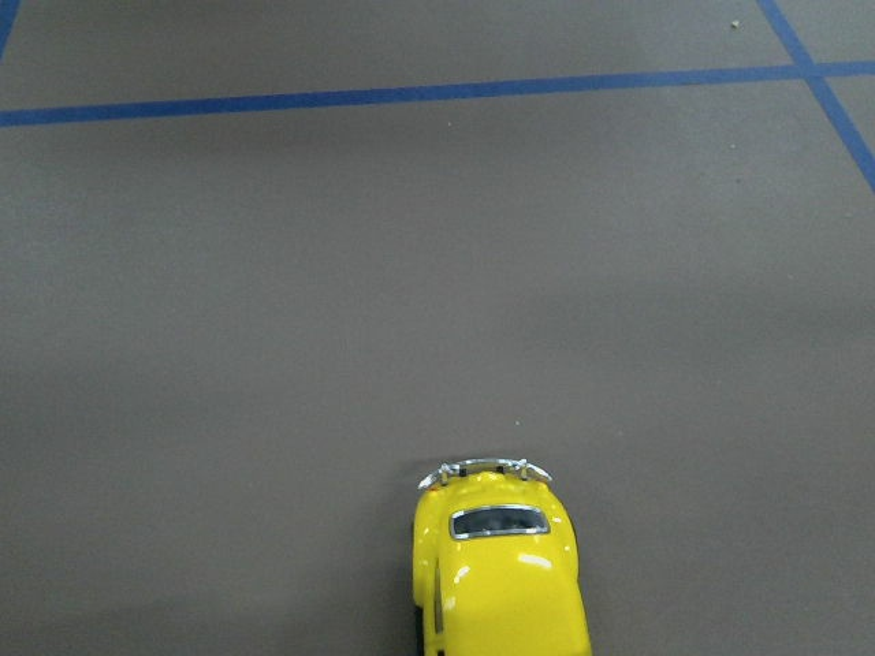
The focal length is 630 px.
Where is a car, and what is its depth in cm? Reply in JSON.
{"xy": [496, 591], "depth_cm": 15.7}
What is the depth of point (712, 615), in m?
0.19
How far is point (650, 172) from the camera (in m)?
0.28
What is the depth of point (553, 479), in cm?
20.8
